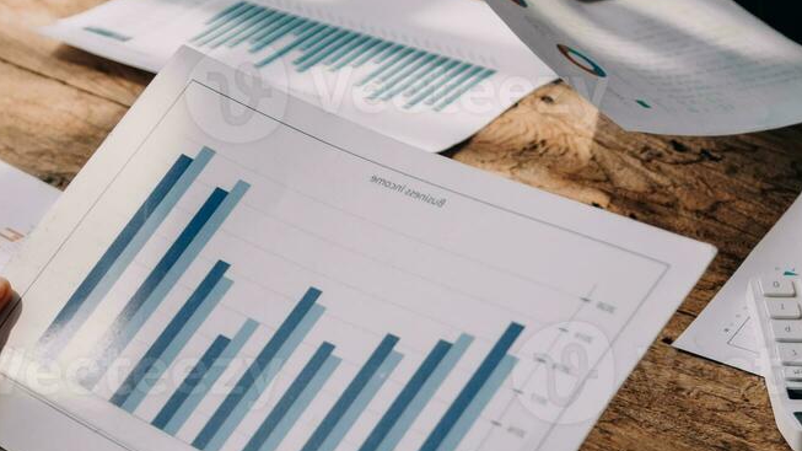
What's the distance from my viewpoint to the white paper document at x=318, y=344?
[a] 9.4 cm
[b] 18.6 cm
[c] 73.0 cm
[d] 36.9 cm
c
